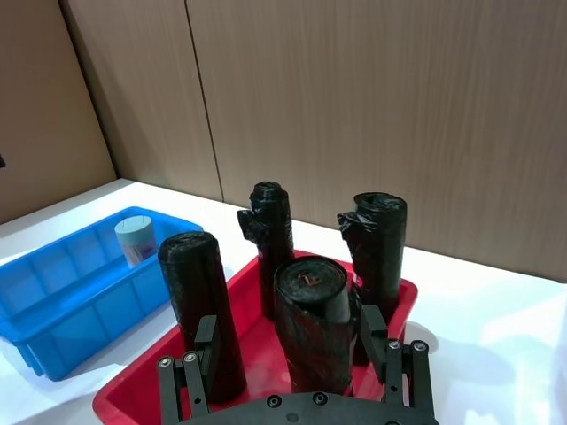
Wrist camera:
(1) which is deeper point (142, 321) or point (364, 259)
Solution: Point (142, 321).
(2) Which of these two is further from the camera: point (165, 142), point (312, 410)?
Solution: Point (165, 142).
(3) How far off is point (31, 322) from whoever took this picture? Answer in centimeters. No need to be exact.
Solution: 45 cm.
(4) How far off is point (395, 112) from whoever took this picture? Answer in centimeters. No need to be exact.
Solution: 45 cm.
(5) what depth is point (348, 73) at
Answer in centimeters. No need to be exact.
Solution: 47 cm.
